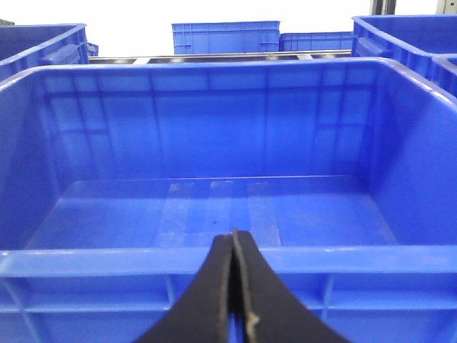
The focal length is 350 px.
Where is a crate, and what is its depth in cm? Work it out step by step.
Position in the image: (245, 36)
Opposite edges: (174, 39), (279, 36)
Span in the image = sqrt((279 - 174)**2 + (39 - 36)**2) = 105 px
Actual span ~ 35.9 cm
Distance = focal length * actual span / span in the image = 350 * 35.9 / 105 = 119.7 cm
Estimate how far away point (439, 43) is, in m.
0.660
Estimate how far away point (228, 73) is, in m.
0.401
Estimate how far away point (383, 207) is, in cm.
39.2
